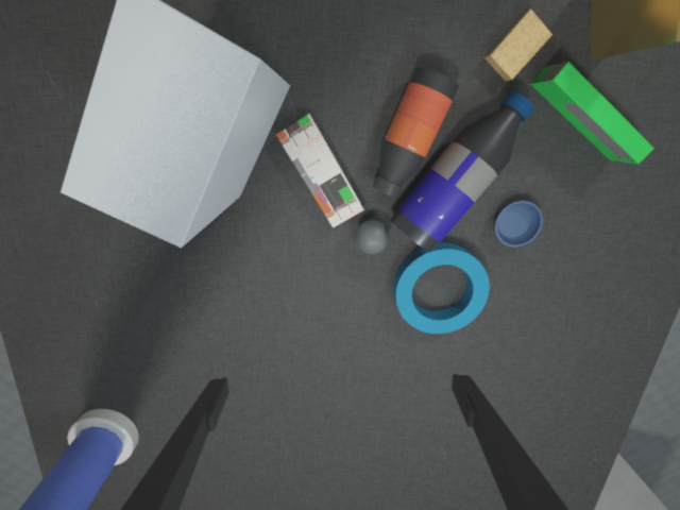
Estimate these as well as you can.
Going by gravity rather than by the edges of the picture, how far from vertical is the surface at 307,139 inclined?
90°.
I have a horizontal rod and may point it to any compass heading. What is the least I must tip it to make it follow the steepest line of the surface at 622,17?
90°.
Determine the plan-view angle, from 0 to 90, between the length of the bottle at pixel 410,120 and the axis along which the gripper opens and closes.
66°.
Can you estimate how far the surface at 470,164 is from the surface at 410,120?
7.3 cm.
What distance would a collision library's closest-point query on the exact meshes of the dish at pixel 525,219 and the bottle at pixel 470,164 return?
4.5 cm.
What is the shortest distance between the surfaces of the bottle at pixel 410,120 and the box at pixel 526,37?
4.5 cm.
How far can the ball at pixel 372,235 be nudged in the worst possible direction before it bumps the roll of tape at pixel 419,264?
3.7 cm.
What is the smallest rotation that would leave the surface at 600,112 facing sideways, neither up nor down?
90°.
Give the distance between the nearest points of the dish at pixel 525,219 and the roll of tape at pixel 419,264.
3.4 cm.
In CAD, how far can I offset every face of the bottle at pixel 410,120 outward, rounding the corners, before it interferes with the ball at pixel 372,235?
3.5 cm.
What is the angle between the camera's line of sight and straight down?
20°.
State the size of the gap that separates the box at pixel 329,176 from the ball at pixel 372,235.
1.2 cm.
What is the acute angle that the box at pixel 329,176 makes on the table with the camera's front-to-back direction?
26°.
